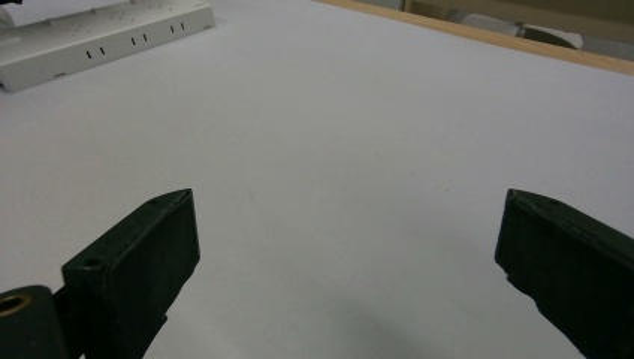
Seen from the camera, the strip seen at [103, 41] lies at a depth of 31.3 cm.
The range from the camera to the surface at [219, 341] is 13.7 cm.
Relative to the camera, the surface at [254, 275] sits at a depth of 15.9 cm.
